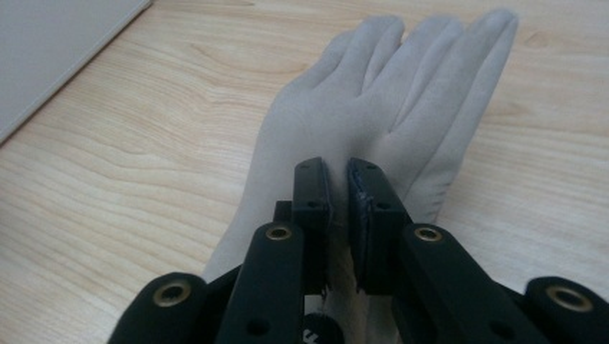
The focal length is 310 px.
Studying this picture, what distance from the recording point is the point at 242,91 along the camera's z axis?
0.204 m

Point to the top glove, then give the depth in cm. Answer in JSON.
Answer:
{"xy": [402, 92], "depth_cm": 11.2}

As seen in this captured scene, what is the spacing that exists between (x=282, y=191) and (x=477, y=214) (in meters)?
0.092

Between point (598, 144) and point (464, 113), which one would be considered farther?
point (598, 144)

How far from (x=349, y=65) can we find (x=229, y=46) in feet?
0.427

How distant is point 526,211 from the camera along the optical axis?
0.138m

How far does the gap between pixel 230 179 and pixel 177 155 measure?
40mm

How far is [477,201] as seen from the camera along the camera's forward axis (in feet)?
0.472

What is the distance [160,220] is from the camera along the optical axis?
16.3cm

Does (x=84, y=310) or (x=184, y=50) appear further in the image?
(x=184, y=50)

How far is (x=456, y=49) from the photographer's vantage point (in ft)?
0.332

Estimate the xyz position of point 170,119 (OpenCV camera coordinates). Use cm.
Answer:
(-8.6, -3.3, 20.0)

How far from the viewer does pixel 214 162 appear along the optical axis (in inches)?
6.99

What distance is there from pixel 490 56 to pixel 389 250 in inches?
2.83

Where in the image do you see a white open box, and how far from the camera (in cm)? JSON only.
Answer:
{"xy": [43, 43], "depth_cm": 21.3}

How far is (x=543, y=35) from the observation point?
0.630 ft

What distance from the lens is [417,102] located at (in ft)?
0.343

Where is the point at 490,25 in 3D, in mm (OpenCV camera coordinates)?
(59, -46, 98)
